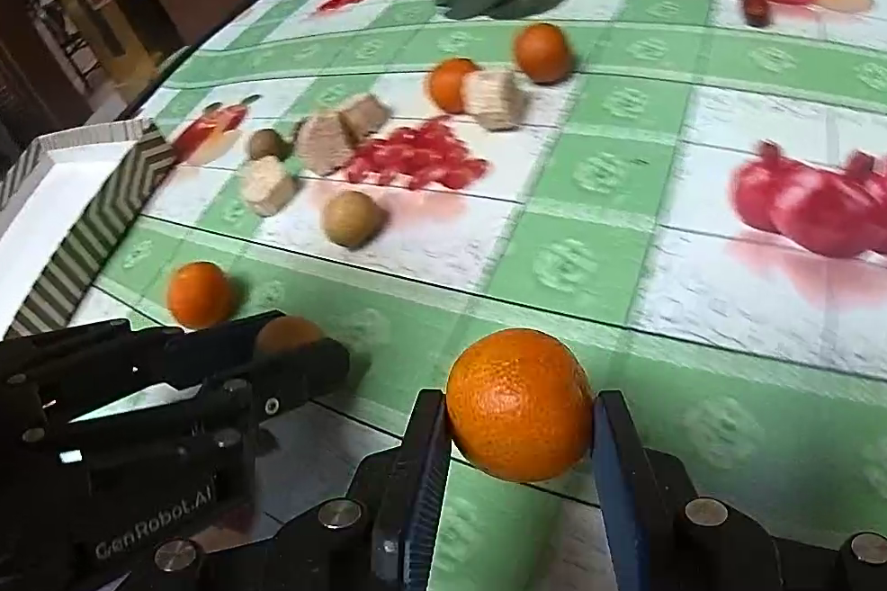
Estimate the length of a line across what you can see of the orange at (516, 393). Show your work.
Physical size ≈ 3.3 cm
Opposite edges: (500, 331), (539, 479)
Size in pixels = √((539 - 500)² + (479 - 331)²) = 153 px
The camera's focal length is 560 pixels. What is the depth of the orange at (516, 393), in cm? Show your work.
Depth = focal length × physical size / size in pixels = 560 × 3.3 / 153 = 12.1 cm
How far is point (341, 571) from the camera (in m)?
0.068
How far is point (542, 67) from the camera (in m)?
0.265
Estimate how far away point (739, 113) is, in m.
0.236
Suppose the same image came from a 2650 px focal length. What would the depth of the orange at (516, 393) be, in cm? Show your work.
Depth = focal length × physical size / size in pixels = 2650 × 3.3 / 153 = 57.2 cm
